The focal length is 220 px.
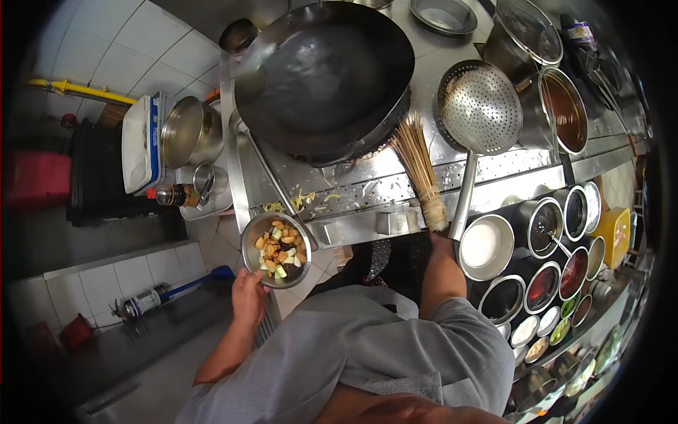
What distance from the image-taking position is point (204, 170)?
0.729m

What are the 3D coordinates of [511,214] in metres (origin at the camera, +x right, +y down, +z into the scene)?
(0.519, 0.038, 0.457)

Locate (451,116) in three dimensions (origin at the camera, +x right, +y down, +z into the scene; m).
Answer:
(0.314, -0.219, 0.467)

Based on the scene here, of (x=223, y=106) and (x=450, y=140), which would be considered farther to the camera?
(x=223, y=106)

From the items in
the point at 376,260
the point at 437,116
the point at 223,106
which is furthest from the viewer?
the point at 376,260

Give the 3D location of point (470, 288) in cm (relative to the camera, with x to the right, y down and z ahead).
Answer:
(41.4, 25.6, 50.2)

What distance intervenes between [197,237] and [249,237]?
5.154ft

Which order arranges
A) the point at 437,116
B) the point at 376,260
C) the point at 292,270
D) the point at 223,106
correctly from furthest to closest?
the point at 376,260
the point at 223,106
the point at 437,116
the point at 292,270

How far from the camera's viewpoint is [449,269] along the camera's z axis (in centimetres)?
43.9

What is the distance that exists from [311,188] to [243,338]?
1.448 feet

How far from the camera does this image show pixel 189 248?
1.494m

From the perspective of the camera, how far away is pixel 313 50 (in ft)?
1.682

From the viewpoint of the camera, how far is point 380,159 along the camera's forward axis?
582 millimetres

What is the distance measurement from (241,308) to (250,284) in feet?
0.183

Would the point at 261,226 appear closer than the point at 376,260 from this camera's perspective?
Yes

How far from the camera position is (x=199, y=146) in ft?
2.064

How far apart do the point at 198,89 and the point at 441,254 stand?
1.400 metres

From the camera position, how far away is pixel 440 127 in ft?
1.723

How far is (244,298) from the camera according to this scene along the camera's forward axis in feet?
1.195

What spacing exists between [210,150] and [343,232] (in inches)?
21.62

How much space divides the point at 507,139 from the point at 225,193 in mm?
935

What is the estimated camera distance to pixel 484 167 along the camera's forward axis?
502 mm
